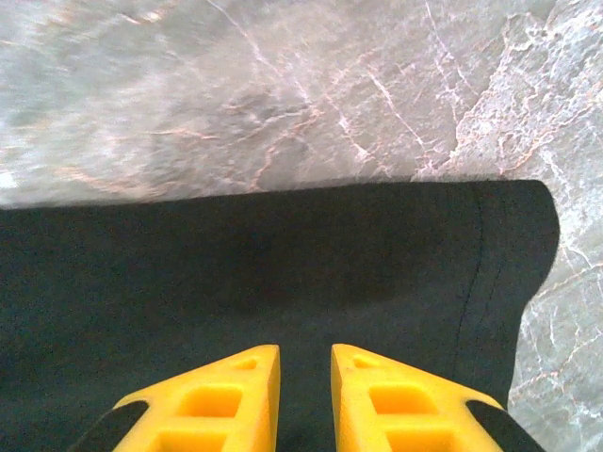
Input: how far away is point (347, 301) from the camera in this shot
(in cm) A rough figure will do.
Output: 12
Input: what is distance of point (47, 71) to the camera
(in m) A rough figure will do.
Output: 0.10
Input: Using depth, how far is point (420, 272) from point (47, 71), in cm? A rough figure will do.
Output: 12
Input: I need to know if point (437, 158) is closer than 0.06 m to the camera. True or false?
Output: False
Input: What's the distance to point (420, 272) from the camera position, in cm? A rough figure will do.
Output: 12
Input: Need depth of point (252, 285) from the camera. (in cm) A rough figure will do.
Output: 12
